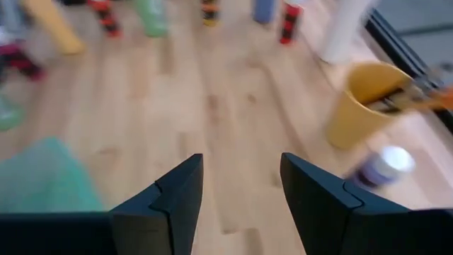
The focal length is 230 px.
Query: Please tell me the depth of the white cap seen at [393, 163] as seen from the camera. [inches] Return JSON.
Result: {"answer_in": 8.5}
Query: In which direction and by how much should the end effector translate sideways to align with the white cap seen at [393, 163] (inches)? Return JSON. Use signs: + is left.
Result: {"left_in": -5.9}
